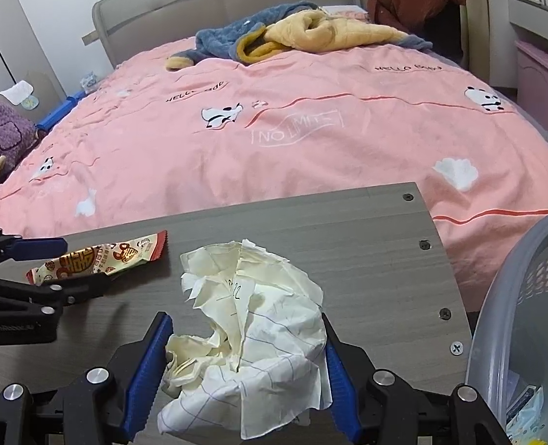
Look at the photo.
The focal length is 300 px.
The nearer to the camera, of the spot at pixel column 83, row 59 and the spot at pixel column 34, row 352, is the spot at pixel column 34, row 352.
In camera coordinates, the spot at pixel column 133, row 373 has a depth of 70 mm.
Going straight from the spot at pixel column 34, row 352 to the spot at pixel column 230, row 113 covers 495 mm.
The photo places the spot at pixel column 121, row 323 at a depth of 185 mm.
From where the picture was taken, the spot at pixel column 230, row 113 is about 537 mm away.
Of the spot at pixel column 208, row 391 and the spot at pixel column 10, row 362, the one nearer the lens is the spot at pixel column 208, row 391.
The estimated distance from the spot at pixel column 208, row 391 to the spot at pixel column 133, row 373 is 23 mm.
